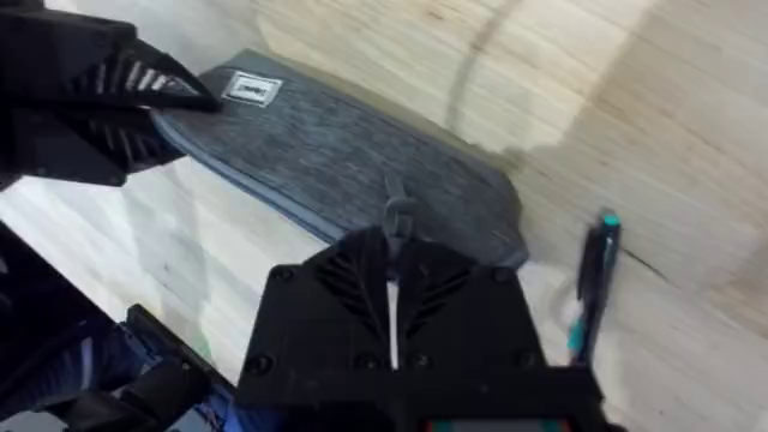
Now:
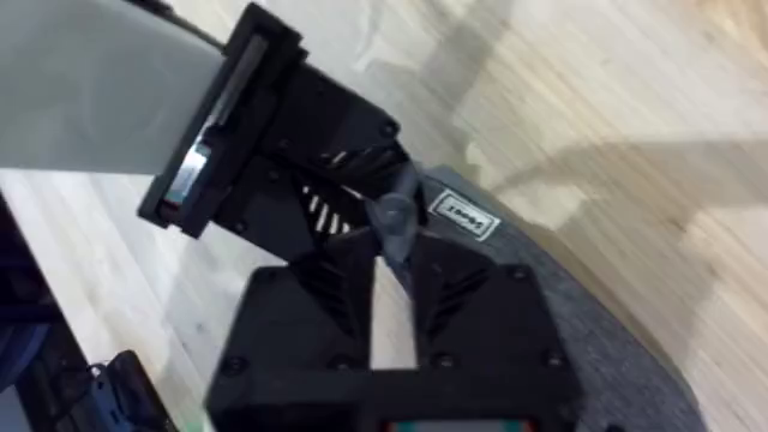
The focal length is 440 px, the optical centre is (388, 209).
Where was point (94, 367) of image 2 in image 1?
[120, 325]
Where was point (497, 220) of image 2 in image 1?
[280, 81]
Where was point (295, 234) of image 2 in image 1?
[92, 159]
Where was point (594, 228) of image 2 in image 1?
[375, 50]
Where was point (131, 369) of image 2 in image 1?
[142, 317]
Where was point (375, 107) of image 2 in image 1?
[73, 23]
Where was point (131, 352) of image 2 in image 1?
[138, 305]
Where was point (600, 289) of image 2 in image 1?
[402, 106]
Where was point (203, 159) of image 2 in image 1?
out of view
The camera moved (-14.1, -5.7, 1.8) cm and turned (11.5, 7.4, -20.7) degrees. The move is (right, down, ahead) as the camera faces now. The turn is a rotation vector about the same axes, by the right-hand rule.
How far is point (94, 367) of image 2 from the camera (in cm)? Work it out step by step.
Match in image 1: (120, 325)
Lens distortion: small
Corrected for the turn = (120, 325) rotated by (-11.5, -7.4, 20.7) degrees = (-29, 307)
Shift in x = -29 - 94 = -123 px
Pixels from centre = -29 - 388 = -417 px
Depth = (focal length · move right - pixels from centre · move ahead) / shift = (440 · (-14.1) - (-417) · 1.8) / (-123) = (-6204 - (-750.6)) / (-123) = -5453.4 / (-123) = 44.3 cm
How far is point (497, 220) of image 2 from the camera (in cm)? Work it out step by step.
Match in image 1: (280, 81)
Lens distortion: small
Corrected for the turn = (280, 81) rotated by (-11.5, -7.4, 20.7) degrees = (262, 129)
Shift in x = 262 - 497 = -235 px
Pixels from centre = 262 - 388 = -126 px
Depth = (focal length · move right - pixels from centre · move ahead) / shift = (440 · (-14.1) - (-126) · 1.8) / (-235) = (-6204 - (-226.8)) / (-235) = -5977.2 / (-235) = 25.4 cm
